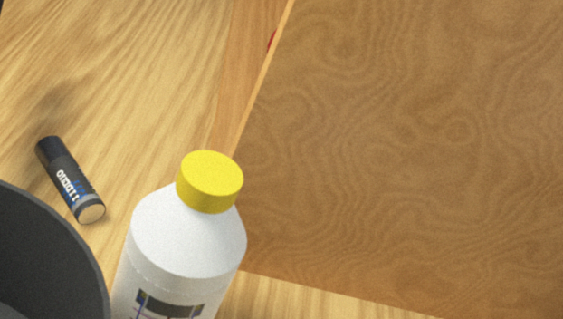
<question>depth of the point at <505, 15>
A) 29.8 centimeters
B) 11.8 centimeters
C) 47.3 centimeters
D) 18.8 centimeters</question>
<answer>A)</answer>
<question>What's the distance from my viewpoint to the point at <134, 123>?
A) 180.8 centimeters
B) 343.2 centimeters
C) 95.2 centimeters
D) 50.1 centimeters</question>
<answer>D)</answer>
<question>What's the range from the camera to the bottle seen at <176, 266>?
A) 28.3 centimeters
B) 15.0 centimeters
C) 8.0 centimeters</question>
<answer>A)</answer>
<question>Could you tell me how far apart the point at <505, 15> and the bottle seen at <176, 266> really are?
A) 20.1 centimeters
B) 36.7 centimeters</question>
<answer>A)</answer>
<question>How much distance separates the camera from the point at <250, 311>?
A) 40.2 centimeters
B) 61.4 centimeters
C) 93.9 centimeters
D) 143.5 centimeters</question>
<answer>A)</answer>
